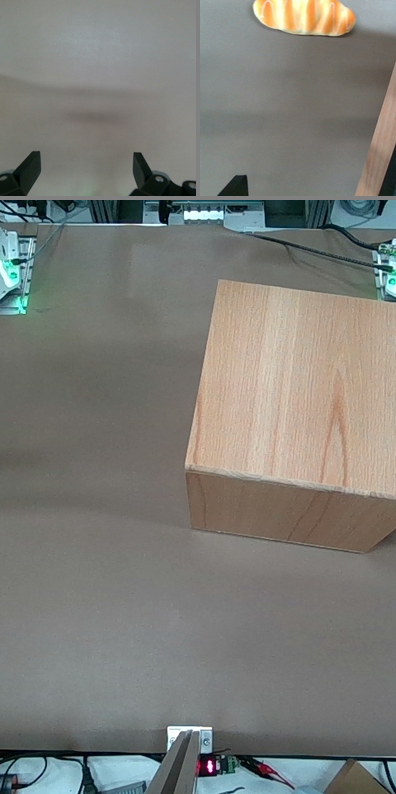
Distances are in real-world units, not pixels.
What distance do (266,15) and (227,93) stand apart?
126mm

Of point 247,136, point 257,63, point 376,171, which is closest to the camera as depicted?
point 376,171

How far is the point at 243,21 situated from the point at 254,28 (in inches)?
0.68

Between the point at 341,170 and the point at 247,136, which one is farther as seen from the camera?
the point at 341,170

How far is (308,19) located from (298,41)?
4.6 centimetres

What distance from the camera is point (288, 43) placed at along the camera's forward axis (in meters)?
0.338

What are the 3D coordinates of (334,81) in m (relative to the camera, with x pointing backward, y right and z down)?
(-0.358, 0.056, -0.026)

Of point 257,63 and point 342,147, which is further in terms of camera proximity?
point 342,147

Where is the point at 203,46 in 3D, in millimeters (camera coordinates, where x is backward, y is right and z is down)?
(-333, -124, -69)

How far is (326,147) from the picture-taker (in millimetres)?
390

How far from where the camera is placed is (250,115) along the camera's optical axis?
0.365m

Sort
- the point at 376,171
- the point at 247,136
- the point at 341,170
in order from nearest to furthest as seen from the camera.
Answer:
the point at 376,171
the point at 247,136
the point at 341,170

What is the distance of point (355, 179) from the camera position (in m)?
0.414

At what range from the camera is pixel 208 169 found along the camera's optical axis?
1.268 ft

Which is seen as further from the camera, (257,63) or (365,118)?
(365,118)

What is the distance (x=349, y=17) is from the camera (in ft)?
1.008

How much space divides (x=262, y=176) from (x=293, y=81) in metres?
0.164

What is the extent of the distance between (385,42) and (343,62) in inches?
2.90

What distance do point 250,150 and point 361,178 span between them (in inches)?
8.52

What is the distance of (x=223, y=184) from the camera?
1.302 ft

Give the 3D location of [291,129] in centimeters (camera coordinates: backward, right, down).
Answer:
(-37.7, -0.9, 5.0)

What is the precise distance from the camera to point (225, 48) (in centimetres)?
33.5

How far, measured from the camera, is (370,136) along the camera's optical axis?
391mm
